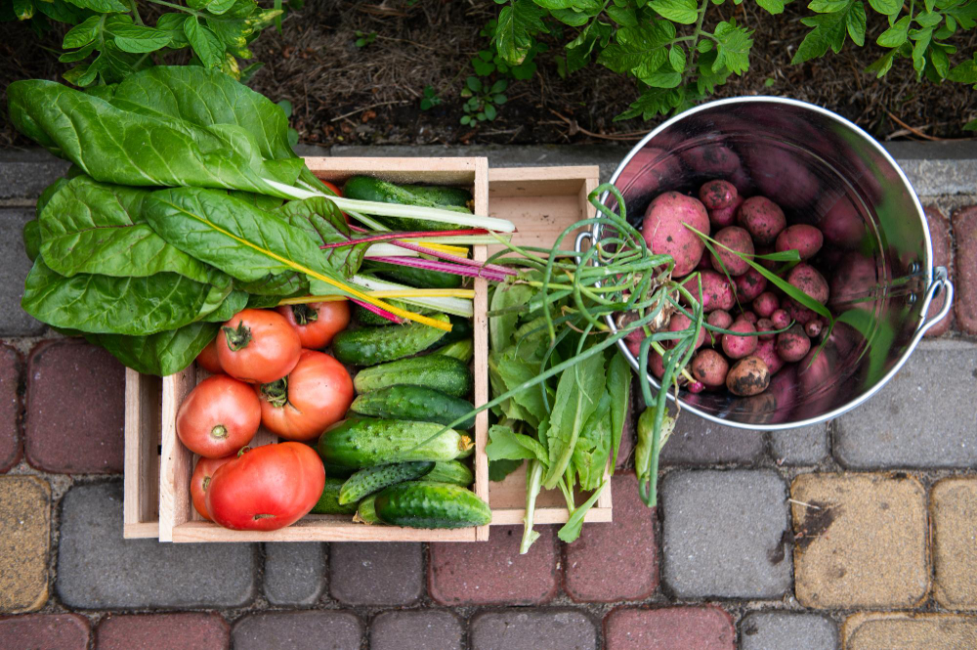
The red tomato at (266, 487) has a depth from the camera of 67.4 cm.
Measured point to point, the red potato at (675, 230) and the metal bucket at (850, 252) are 16.4 cm apart.
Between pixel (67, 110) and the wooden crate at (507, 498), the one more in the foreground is pixel (67, 110).
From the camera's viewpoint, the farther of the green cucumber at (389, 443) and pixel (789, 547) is pixel (789, 547).
